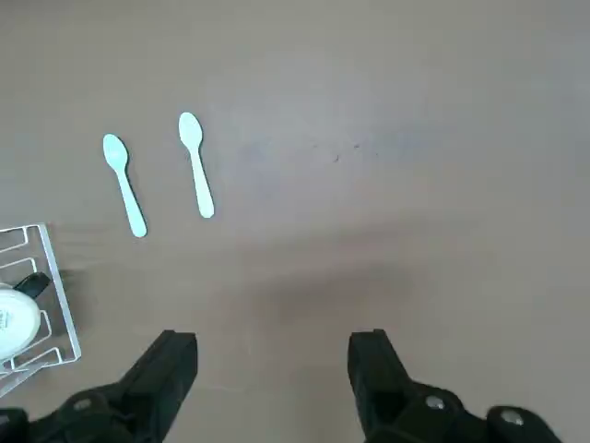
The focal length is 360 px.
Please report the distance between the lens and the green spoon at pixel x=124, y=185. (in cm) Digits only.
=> 54.1
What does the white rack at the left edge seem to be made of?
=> White-coated metal wire
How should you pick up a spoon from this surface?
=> Close your jaws gently across the narrow handle, keeping the fingertips just above the surface.
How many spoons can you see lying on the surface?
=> There are two spoons on the surface.
